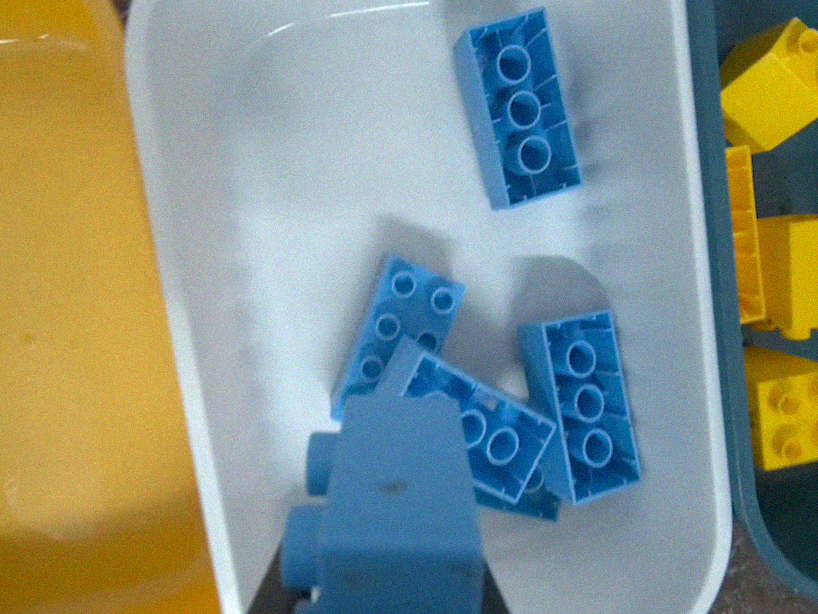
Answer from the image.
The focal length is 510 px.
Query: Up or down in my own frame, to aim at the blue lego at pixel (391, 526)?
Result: up
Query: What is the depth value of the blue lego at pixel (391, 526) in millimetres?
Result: 62
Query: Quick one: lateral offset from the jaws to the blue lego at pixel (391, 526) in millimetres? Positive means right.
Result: 2
